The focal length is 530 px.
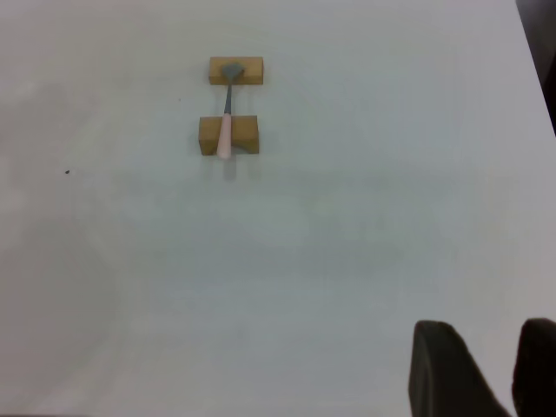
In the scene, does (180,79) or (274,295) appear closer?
(274,295)

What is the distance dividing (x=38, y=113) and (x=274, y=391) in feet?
1.32

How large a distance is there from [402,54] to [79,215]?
0.42 metres

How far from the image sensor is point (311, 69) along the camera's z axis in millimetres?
632

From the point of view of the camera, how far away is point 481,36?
0.66m

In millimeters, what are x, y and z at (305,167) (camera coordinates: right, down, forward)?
(34, -49, 563)

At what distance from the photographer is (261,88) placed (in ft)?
2.03

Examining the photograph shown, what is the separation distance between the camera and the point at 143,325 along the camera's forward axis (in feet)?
1.57

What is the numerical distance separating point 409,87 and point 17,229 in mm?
451

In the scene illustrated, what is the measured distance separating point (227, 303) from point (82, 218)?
0.17m

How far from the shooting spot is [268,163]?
0.57 m

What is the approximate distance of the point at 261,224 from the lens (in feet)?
1.74

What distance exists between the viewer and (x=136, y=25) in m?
0.67

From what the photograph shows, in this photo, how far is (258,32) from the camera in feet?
2.17

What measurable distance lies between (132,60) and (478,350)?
19.43 inches

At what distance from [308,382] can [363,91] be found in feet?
1.10

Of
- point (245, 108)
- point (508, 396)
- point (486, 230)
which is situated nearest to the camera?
point (508, 396)

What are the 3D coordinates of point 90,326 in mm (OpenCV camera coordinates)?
(-164, 102, 479)

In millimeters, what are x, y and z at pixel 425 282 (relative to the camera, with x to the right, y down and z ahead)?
(143, 66, 498)

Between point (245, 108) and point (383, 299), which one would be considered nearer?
point (383, 299)

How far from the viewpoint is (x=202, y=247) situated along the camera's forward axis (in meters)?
0.52

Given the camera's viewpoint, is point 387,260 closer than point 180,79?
Yes

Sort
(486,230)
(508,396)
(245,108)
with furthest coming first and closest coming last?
1. (245,108)
2. (486,230)
3. (508,396)
